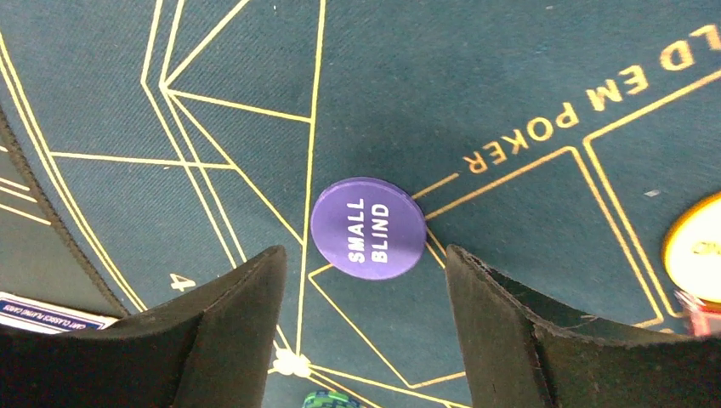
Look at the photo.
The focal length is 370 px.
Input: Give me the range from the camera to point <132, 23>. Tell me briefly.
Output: Point <132, 23> has a depth from the camera of 130 mm.
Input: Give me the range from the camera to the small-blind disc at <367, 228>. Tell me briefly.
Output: The small-blind disc at <367, 228> has a depth from the camera of 149 mm.
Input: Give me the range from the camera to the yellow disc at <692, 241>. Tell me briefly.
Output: The yellow disc at <692, 241> has a depth from the camera of 126 mm.
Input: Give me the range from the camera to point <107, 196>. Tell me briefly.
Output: Point <107, 196> has a depth from the camera of 174 mm.
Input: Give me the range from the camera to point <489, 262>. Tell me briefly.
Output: Point <489, 262> has a depth from the camera of 151 mm.
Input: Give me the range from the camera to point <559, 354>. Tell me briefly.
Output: Point <559, 354> has a depth from the camera of 64 mm.
